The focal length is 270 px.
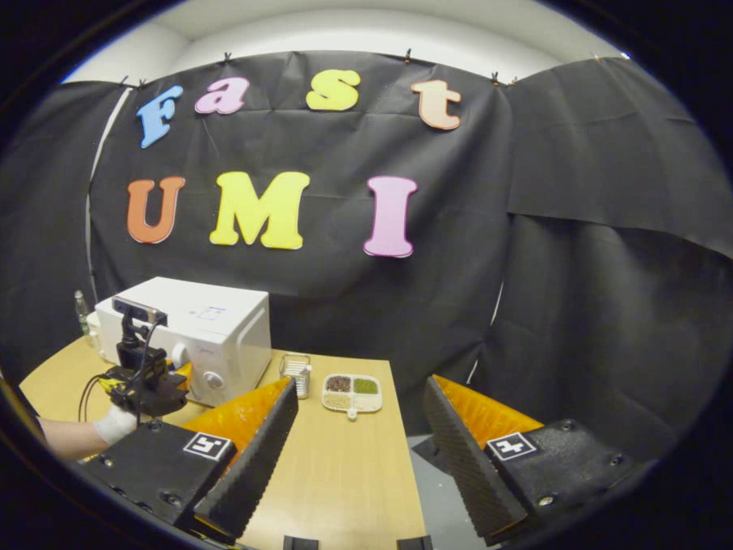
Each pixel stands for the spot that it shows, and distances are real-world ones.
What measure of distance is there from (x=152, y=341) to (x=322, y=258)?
24.46 inches

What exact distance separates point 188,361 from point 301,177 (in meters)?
0.742

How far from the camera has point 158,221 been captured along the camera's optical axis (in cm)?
79.4

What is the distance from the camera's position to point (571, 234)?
0.546 m

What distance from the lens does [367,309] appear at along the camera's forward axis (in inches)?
36.50

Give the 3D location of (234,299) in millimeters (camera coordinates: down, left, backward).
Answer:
(73, 351, -626)

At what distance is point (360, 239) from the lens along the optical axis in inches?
34.48

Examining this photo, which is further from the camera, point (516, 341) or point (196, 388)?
point (516, 341)

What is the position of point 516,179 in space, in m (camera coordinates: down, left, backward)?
(-0.392, -0.541, -0.758)

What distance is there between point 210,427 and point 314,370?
741 millimetres

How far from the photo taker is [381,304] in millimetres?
926

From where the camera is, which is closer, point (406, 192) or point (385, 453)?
point (385, 453)

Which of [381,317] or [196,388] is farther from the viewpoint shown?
[381,317]

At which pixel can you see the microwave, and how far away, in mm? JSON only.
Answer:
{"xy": [204, 327], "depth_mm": 451}

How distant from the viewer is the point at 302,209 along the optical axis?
86.2cm

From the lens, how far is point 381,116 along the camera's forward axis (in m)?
0.779

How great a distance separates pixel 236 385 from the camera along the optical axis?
47.9 cm

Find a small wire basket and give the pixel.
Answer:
[295,363]

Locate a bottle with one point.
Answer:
[82,310]

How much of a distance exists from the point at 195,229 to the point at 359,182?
25.73 inches
